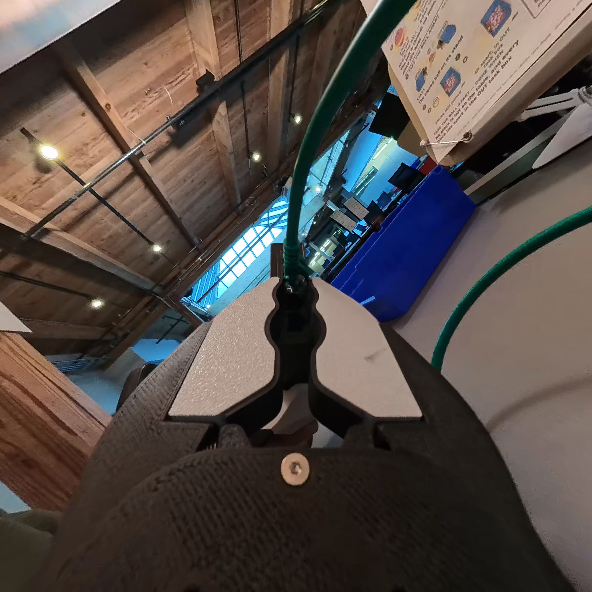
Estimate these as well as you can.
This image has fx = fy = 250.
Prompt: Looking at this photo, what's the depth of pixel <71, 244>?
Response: about 282.9 cm

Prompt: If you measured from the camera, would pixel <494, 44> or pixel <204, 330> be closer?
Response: pixel <204, 330>

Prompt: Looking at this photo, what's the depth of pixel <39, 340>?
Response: about 360.4 cm

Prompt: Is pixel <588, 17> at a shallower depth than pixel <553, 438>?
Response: nope

